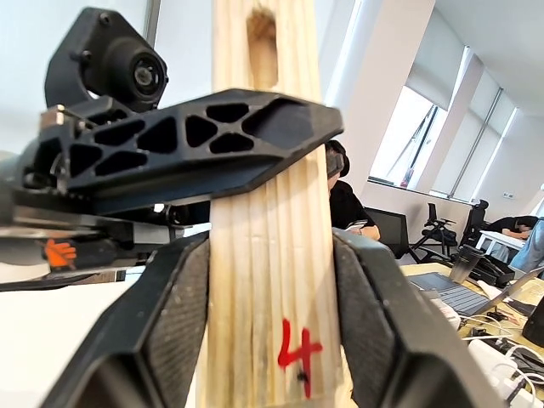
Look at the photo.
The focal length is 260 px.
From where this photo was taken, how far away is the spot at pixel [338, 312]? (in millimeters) It's about 85 mm away.
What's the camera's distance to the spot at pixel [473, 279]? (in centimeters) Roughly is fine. I'd say 124 cm.
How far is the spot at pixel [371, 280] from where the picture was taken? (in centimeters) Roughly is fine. Approximately 6 cm.
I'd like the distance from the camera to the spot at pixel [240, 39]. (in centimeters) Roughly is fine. 9 cm from the camera.
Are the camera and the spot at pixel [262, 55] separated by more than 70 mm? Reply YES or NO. YES.
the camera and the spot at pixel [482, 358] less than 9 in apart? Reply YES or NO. NO.
